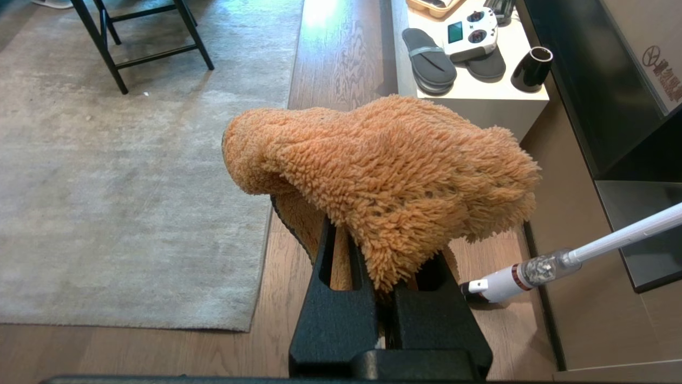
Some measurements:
depth of pixel (x=275, y=33)
Answer in feet. Approx. 5.9 feet.
I'm checking: pixel (x=199, y=163) further than 10 feet from the camera? Reply YES or NO. NO.
Camera distance of pixel (x=305, y=25) (feet)? Approx. 6.0 feet.
Quick one: depth of pixel (x=131, y=266) (feet)? Approx. 3.8 feet.
Which is the closer of the two, pixel (x=552, y=20) or pixel (x=138, y=75)? Pixel (x=552, y=20).
how far away is pixel (x=38, y=255) from the camera in this shot
Answer in feet. Approx. 3.8 feet.
